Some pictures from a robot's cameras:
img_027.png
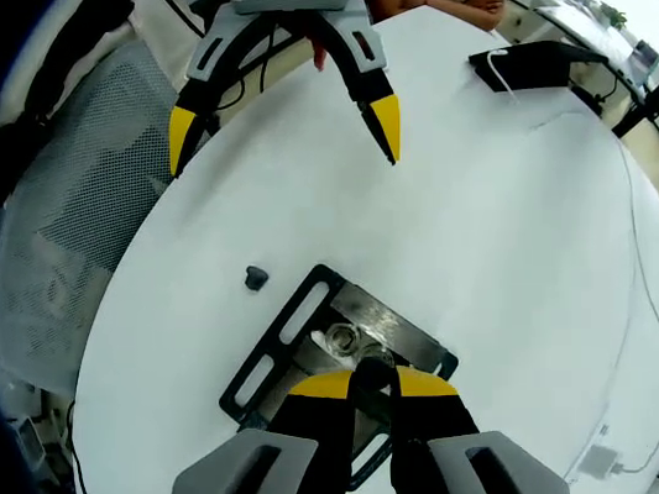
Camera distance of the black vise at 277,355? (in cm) 18.5 cm.
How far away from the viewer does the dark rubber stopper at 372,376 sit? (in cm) 11.9 cm.
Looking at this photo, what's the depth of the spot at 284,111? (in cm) 25.0 cm.
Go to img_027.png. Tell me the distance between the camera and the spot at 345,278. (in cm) 20.1 cm.
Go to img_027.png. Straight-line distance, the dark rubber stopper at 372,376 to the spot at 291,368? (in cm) 6.5 cm.
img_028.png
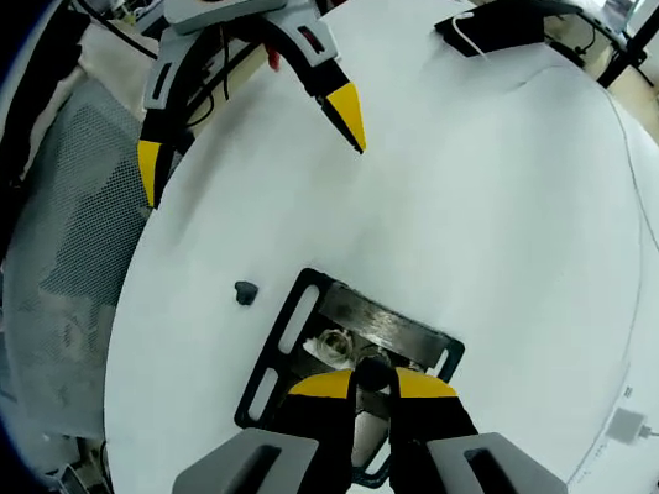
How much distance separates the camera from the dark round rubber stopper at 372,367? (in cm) 12.0 cm.
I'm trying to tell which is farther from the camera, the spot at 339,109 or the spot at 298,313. The spot at 298,313.
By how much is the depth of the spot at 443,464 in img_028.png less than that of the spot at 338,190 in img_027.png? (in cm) 18.0 cm.
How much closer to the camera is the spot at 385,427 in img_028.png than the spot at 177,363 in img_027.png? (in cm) 4.8 cm.
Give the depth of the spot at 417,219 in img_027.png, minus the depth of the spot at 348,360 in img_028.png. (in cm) 7.4 cm.
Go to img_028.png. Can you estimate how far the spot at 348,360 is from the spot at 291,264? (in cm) 9.0 cm.
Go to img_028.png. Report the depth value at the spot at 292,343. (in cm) 18.8 cm.
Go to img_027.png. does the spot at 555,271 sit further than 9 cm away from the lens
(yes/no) Yes.
